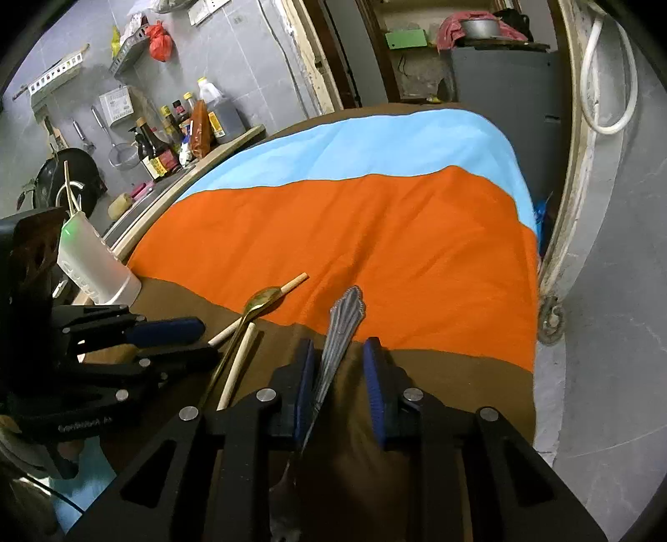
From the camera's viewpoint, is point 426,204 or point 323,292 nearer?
point 323,292

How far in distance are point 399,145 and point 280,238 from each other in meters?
0.159

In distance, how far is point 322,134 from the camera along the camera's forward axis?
31.8 centimetres

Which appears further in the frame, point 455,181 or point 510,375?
point 455,181

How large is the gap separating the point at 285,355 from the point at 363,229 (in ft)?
0.337

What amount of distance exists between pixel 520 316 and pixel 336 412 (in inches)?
4.34

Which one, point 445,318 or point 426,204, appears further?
point 426,204

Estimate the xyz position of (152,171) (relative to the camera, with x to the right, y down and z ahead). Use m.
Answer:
(-0.689, -0.414, 0.718)

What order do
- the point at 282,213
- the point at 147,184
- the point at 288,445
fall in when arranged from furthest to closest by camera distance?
the point at 147,184 → the point at 282,213 → the point at 288,445

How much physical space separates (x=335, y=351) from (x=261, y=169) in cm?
28.5

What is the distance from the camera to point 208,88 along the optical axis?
544mm

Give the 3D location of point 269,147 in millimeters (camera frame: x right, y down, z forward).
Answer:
(-104, -212, 359)

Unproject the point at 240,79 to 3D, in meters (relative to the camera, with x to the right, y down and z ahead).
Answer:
(-0.292, -0.619, 0.567)

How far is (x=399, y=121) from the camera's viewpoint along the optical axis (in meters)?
0.272

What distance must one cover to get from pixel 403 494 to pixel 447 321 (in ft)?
0.280

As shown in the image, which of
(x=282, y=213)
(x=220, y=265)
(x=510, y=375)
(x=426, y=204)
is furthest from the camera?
(x=282, y=213)

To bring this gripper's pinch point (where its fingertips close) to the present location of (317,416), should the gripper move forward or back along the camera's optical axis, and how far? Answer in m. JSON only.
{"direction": "back", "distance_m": 0.025}

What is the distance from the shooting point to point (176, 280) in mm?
220

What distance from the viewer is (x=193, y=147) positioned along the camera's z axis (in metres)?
0.646

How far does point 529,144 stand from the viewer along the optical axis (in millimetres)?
676

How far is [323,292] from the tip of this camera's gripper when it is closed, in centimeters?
4.0

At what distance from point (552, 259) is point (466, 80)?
0.698m

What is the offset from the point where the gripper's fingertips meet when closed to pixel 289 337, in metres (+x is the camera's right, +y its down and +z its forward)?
(-0.026, -0.005, 0.009)

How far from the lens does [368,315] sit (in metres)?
0.138

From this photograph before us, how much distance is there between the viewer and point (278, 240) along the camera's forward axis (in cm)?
20.4

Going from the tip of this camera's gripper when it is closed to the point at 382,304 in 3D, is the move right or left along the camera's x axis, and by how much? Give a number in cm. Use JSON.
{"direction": "right", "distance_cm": 2.5}

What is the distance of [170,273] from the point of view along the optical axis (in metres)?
0.235
